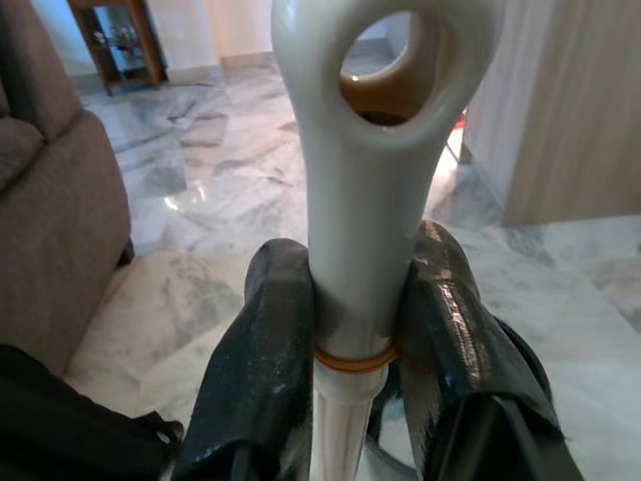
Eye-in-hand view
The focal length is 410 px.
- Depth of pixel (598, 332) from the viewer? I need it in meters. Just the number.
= 0.921
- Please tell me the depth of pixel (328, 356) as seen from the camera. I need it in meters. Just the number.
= 0.091
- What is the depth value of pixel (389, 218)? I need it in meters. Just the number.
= 0.067
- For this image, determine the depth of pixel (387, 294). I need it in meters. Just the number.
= 0.080
